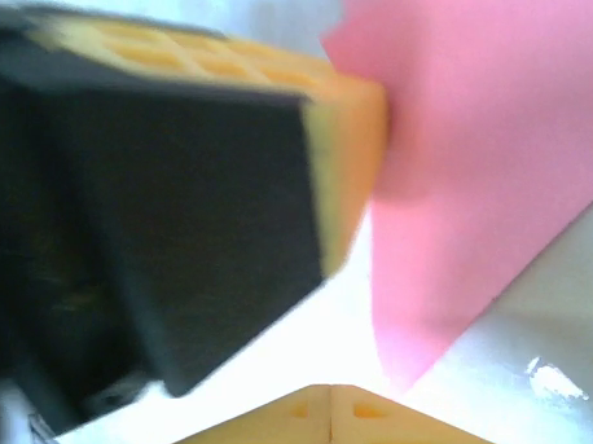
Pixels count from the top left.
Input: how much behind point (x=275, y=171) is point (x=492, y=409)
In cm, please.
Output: Approximately 3.4 centimeters.
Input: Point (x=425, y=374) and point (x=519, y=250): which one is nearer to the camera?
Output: Point (x=519, y=250).
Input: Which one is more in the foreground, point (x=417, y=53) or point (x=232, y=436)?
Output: Point (x=232, y=436).
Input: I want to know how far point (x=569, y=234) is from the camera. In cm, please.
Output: Approximately 8.7 centimeters.
